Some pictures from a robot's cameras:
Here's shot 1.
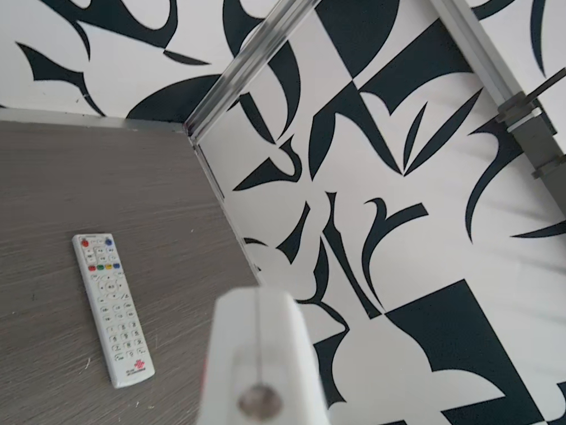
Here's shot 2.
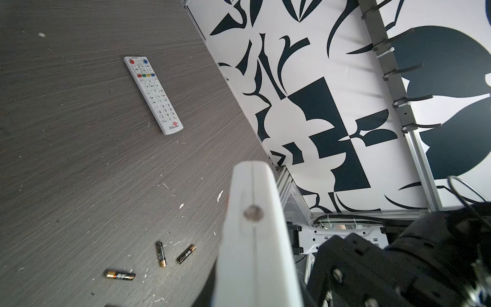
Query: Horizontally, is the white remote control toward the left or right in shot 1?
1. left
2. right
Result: 1
